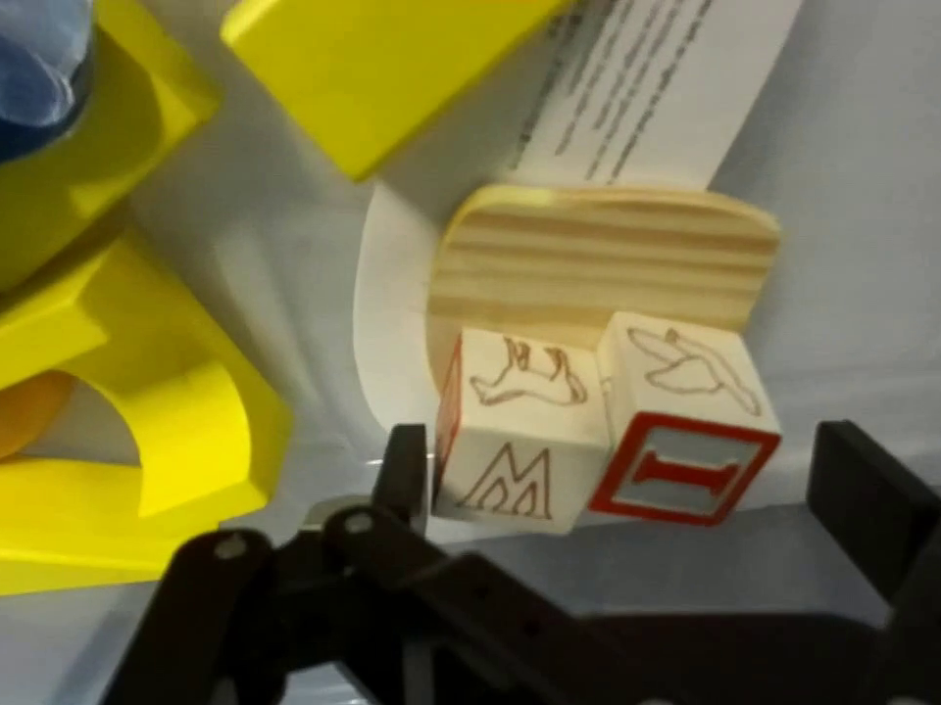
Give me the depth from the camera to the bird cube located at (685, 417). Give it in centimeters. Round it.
It's about 13cm away.

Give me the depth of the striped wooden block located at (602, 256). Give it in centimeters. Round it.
It's about 14cm away.

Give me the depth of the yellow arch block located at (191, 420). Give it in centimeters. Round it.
It's about 16cm away.

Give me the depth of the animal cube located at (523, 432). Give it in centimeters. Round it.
It's about 13cm away.

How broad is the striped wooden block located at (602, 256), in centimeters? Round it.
Probably around 3cm.

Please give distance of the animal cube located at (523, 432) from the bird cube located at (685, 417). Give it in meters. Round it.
roughly 0.03m

